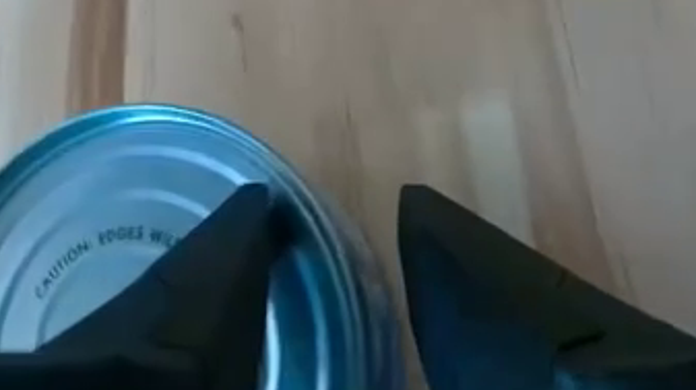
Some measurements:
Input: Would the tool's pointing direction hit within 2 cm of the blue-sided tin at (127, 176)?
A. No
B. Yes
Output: A. No
